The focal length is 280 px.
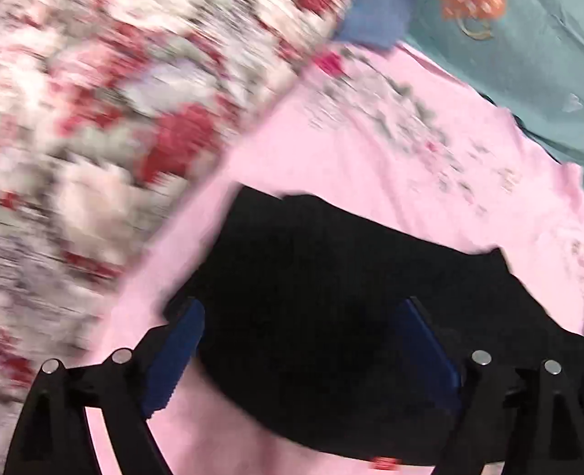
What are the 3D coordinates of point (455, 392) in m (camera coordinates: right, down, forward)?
(0.046, 0.045, 0.061)

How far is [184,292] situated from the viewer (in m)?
0.19

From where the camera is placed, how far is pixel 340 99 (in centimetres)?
33.8

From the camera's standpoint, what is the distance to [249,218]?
0.21 metres

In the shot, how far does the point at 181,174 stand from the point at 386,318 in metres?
0.20

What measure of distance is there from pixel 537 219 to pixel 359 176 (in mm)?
354

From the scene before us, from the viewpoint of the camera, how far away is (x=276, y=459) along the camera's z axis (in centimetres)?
15.4

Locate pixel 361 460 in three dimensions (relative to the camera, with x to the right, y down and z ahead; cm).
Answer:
(5.3, 17.8, 16.5)

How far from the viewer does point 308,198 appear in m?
0.23

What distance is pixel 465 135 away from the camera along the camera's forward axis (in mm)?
364

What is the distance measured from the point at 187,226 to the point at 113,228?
78 mm

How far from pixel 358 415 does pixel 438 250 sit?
0.543 ft

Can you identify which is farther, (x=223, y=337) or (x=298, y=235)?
(x=298, y=235)

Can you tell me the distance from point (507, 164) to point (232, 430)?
521mm

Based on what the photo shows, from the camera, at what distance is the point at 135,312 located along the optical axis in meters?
0.18

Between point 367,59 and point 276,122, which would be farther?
point 367,59

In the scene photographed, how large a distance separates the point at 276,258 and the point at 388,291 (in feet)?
0.31

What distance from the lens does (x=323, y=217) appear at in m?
0.22

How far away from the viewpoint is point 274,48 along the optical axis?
0.24 meters

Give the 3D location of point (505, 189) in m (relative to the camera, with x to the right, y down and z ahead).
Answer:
(0.338, -0.072, 0.344)

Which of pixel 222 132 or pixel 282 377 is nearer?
pixel 282 377

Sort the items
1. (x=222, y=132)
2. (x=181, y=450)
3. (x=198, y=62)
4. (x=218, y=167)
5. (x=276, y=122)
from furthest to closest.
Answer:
1. (x=276, y=122)
2. (x=218, y=167)
3. (x=222, y=132)
4. (x=198, y=62)
5. (x=181, y=450)

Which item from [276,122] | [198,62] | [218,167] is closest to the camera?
[198,62]
